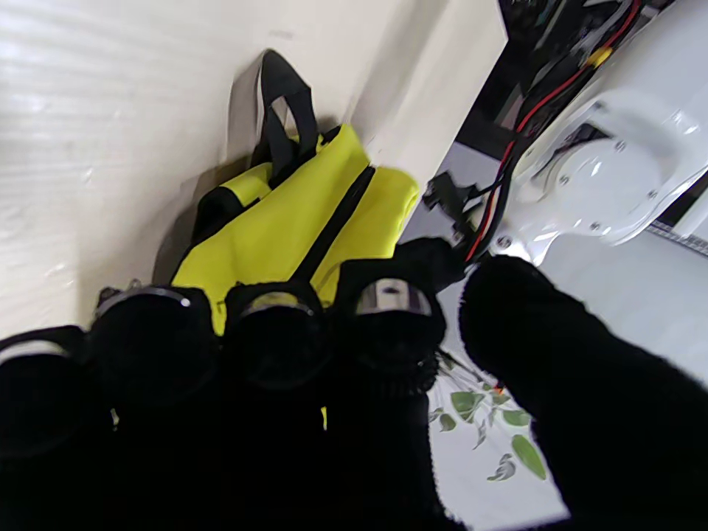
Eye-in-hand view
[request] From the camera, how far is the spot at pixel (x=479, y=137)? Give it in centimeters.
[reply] 110.9 cm.
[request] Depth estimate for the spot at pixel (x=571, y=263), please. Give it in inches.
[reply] 43.1 in.
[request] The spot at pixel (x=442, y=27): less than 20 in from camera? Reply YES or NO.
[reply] YES.
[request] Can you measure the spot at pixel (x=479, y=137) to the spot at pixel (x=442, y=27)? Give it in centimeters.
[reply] 74.0 cm.
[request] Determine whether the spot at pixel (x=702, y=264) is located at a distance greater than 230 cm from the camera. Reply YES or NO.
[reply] NO.
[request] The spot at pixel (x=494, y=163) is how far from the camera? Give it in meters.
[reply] 1.113 m.
